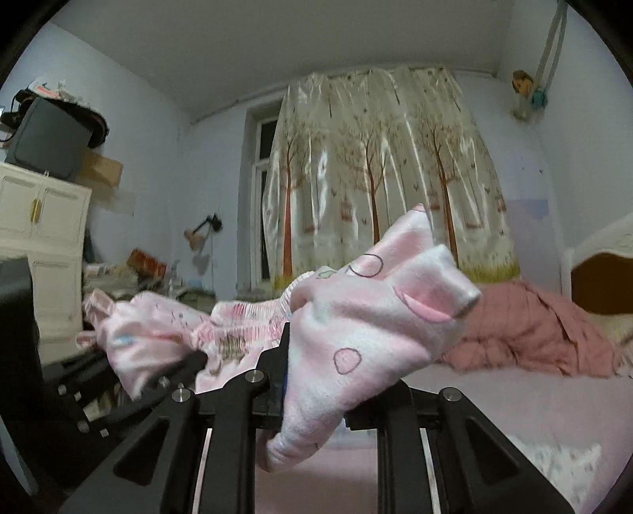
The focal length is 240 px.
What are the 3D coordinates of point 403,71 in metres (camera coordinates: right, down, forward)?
(0.650, -1.452, 1.291)

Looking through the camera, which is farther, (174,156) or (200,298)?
(174,156)

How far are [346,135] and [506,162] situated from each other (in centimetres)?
112.2

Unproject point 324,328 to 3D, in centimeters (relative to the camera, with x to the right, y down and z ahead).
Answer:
(0.2, 2.0, 7.5)

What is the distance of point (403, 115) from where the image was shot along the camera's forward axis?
1.224 metres

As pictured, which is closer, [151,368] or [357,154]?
[151,368]

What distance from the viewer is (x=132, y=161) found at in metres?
1.340

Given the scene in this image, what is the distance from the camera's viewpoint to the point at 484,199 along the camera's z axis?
3.793 feet

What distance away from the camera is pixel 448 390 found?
69mm

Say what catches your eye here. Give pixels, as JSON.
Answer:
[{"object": "crumpled dusty-pink quilt", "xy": [534, 332]}, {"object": "pale printed cloth", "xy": [561, 458]}, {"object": "headboard", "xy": [601, 280]}]

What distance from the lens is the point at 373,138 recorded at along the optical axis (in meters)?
1.400

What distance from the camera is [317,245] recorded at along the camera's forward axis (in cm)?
127.9

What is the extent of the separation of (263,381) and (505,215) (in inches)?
62.41

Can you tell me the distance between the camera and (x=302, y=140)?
1.391 m

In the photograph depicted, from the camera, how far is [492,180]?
114.3 centimetres

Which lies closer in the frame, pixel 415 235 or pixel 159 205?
pixel 415 235

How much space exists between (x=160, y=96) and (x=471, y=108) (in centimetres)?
258.0

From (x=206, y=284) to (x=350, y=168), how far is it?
4.218 feet
